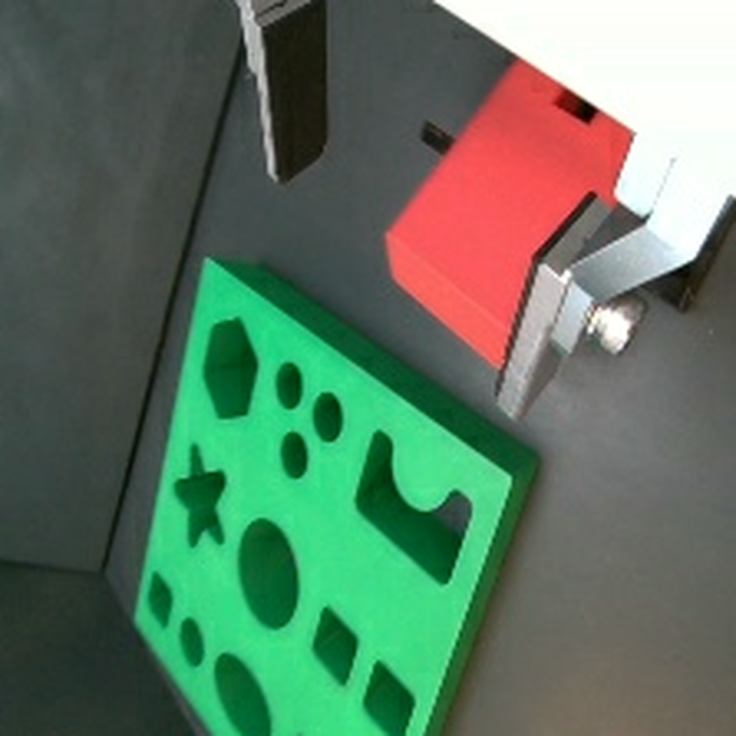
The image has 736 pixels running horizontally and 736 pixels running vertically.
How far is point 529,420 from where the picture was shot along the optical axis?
287 mm

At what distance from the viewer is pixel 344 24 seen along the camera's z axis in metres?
0.343

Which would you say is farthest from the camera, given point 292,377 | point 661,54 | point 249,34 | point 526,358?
point 292,377

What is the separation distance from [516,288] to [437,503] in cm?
11.2

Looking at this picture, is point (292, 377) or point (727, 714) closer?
point (727, 714)

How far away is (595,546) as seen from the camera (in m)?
0.271

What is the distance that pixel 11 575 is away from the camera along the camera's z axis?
0.484 meters

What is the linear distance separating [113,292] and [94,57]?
0.136 meters

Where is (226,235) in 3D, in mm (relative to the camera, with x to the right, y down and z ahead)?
(-113, -79, 409)

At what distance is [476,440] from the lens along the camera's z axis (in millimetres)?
267

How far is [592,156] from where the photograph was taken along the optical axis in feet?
0.641

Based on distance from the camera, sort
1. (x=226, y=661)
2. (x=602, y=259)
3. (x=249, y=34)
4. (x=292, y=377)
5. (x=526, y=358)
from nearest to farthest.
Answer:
(x=602, y=259)
(x=526, y=358)
(x=249, y=34)
(x=292, y=377)
(x=226, y=661)

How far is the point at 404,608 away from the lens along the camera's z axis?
0.277 metres

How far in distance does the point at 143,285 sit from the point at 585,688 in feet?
1.264

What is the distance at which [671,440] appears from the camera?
25.1 cm

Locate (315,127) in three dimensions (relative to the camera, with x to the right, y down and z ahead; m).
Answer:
(-0.017, -0.059, 0.167)

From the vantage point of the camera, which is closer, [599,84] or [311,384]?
[599,84]

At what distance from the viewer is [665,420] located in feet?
0.827

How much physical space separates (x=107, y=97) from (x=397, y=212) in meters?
0.232

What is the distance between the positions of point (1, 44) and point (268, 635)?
355mm

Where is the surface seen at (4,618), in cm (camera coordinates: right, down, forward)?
(-32.6, 16.9, 45.8)

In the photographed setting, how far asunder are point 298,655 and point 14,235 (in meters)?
0.323

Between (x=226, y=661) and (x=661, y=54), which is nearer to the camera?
(x=661, y=54)
